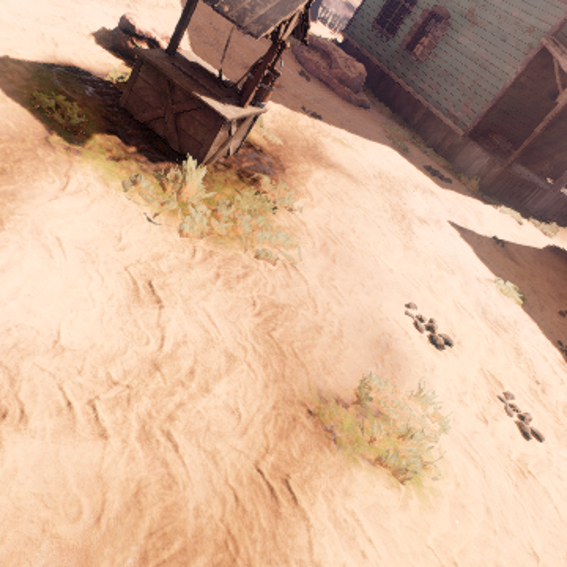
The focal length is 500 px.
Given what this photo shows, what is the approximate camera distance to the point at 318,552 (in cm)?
322

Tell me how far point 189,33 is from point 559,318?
9.62 metres

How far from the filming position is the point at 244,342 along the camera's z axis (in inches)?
172

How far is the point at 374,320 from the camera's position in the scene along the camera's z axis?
5864 millimetres

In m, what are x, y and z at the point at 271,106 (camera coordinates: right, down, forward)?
(-0.30, -3.82, 10.73)

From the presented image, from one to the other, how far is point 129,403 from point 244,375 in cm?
105

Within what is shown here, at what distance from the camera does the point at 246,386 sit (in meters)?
3.96

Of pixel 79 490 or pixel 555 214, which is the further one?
pixel 555 214

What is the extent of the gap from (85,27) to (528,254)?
10734 mm

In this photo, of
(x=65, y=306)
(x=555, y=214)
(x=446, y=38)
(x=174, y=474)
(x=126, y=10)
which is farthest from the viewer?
(x=555, y=214)

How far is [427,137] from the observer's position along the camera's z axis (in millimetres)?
17189

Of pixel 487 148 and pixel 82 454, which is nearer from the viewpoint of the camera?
pixel 82 454

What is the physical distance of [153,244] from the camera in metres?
4.73

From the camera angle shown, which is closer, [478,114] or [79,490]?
[79,490]

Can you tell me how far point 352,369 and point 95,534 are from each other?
2884 millimetres

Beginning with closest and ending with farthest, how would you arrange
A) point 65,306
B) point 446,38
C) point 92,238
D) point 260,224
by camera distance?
point 65,306 → point 92,238 → point 260,224 → point 446,38

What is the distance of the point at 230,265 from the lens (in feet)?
17.1

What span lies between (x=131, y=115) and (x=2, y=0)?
296cm

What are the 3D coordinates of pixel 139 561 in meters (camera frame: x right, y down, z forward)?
(-0.76, 1.45, 2.61)

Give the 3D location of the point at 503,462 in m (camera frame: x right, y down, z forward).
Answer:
(2.11, 1.74, 5.25)

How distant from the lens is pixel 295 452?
3.73 metres

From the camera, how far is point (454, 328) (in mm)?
6911

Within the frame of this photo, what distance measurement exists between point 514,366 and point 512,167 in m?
10.6
